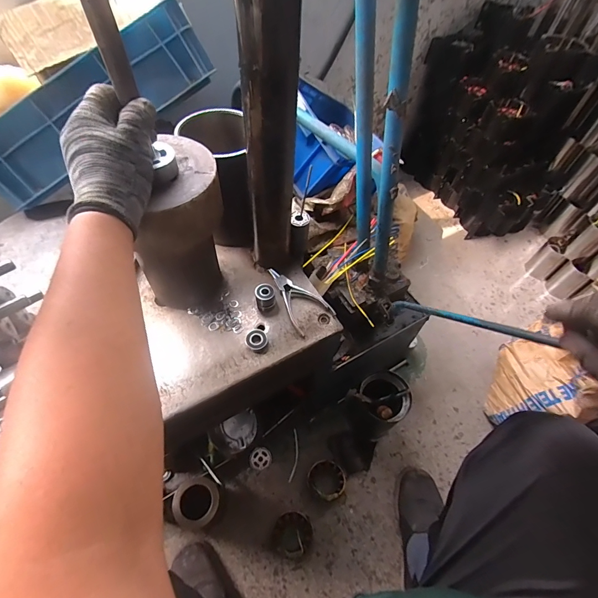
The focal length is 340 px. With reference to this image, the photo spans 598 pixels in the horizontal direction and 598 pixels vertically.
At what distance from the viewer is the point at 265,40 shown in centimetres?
33.3

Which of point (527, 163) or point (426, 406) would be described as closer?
point (426, 406)

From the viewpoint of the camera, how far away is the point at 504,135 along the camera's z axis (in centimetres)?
117.5

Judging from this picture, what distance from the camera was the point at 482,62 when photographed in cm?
111.7

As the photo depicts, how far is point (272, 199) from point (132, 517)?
0.412m

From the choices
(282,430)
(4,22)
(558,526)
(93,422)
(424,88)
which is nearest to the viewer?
(93,422)

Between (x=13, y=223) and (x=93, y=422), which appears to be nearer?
(x=93, y=422)

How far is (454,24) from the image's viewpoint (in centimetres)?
121.3

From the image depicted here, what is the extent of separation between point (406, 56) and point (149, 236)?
0.370 metres

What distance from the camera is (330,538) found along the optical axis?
0.751 m

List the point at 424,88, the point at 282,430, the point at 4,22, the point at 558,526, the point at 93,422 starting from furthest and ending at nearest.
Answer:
the point at 424,88 → the point at 282,430 → the point at 4,22 → the point at 558,526 → the point at 93,422

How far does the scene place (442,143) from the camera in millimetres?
1347

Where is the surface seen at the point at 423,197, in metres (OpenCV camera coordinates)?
(0.533, -0.434, 1.460)

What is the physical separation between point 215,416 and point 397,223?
2.546 feet

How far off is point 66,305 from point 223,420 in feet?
2.159

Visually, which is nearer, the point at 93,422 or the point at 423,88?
the point at 93,422

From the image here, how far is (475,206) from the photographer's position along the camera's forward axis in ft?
4.138

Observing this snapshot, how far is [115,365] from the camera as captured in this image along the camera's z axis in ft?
0.725

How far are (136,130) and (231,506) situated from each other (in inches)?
30.66

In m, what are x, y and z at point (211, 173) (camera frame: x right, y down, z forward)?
(-0.105, -0.150, 0.408)

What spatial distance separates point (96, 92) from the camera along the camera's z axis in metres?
0.326

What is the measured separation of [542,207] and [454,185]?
1.173 feet

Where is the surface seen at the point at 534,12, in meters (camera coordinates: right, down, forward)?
(0.797, -0.972, 1.162)
